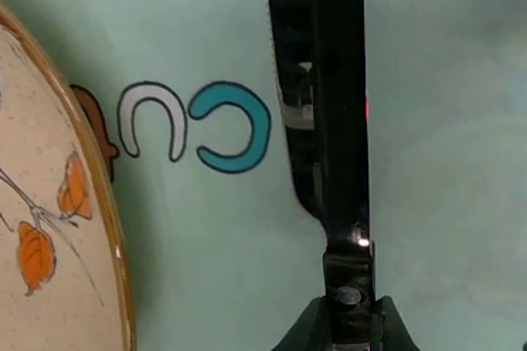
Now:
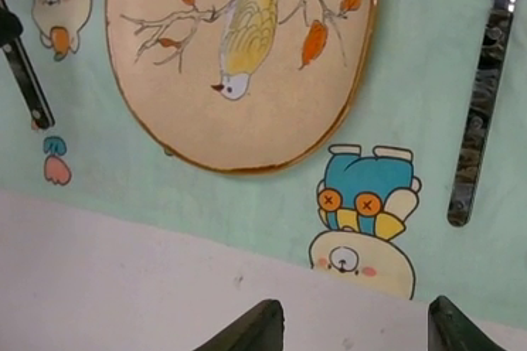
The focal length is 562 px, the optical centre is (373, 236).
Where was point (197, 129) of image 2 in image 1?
out of view
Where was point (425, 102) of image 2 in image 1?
[256, 328]
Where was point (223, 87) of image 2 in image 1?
out of view
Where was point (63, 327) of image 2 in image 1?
out of view
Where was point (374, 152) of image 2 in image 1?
out of view
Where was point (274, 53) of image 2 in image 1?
out of view
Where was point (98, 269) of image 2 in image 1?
out of view
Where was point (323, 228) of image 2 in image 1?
out of view
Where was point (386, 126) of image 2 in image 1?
out of view
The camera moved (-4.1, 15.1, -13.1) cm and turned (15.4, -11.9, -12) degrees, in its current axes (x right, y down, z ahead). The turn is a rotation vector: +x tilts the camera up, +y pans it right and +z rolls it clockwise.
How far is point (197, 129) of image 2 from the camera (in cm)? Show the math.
Same point in image 1: out of view, so can't triangulate
Depth by eye ≈ 36.4 cm
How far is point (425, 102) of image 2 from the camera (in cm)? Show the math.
Same point in image 1: (256, 328)
Lens distortion: small
Corrected for the turn = (256, 328) rotated by (-15.4, 11.9, 12) degrees = (336, 473)
Parallax in y = 473 - 102 = 371 px
Pixels from centre = 473 - 236 = 237 px
Depth = (focal length × move down - pixels from centre × move ahead) / parallax = (562 × 15.1 - 237 × (-13.1)) / 371 = (8486.2 - (-3104.7)) / 371 = 11590.9 / 371 = 31.2 cm
